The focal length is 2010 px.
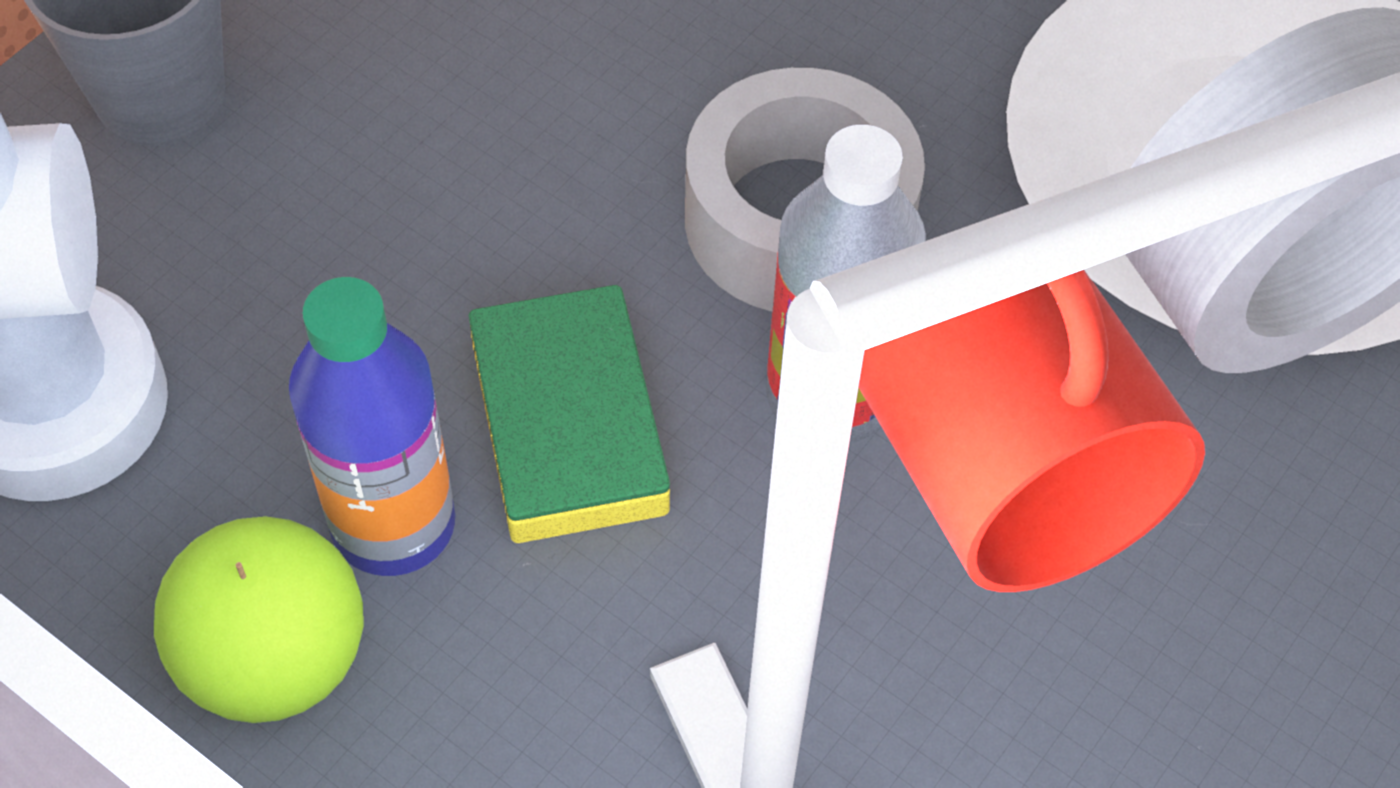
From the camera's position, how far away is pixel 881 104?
96.4 cm

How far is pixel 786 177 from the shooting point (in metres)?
1.00

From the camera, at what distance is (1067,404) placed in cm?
54.7

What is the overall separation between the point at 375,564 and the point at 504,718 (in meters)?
0.09

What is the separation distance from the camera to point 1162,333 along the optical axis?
3.134 feet

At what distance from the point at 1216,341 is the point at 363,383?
0.33 metres

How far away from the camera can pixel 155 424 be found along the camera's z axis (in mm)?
907

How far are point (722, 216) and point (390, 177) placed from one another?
179 millimetres

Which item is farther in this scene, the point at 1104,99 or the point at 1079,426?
the point at 1104,99

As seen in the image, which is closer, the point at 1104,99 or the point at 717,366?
the point at 717,366

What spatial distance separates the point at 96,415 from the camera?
88.0 centimetres

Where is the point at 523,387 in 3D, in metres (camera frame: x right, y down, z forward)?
(-0.079, -0.003, 0.901)

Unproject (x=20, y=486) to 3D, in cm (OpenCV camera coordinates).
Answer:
(-29.8, 4.1, 88.1)

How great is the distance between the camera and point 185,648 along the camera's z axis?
79.1 centimetres

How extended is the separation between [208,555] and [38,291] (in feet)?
0.40

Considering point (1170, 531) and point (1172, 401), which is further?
point (1170, 531)

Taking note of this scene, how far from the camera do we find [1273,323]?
63.4 centimetres
